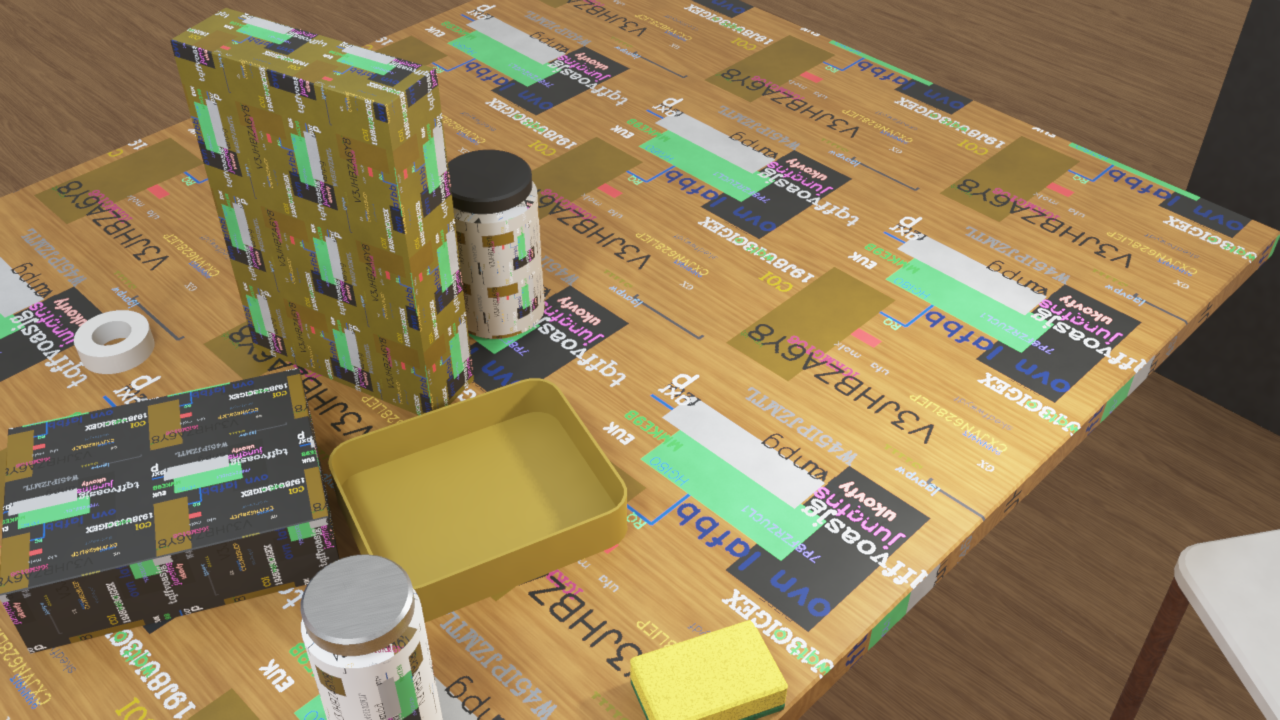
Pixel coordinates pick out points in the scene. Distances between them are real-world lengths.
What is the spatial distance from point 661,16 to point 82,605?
97.7 centimetres

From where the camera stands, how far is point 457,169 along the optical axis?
39.53 inches

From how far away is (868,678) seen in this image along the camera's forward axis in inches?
75.79

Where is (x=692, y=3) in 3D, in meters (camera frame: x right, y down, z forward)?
(0.064, -0.435, 1.536)

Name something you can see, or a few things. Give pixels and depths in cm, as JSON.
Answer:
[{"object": "box", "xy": [162, 509], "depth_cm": 84.5}]

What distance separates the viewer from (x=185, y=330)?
3.542 feet

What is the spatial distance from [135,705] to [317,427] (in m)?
0.260

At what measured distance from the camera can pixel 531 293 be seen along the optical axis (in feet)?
3.450

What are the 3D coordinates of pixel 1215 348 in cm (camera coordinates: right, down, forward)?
(105.9, -2.1, 231.4)

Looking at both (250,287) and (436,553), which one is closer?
(436,553)

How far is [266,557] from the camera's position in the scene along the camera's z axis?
84.6 centimetres

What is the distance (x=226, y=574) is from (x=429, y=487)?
162 millimetres

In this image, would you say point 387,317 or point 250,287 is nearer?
point 387,317

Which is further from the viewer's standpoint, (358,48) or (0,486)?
(0,486)

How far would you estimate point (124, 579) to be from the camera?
818 mm

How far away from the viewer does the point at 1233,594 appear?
1.474m

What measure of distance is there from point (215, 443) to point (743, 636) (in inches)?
15.52

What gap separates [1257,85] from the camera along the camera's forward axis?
2024mm
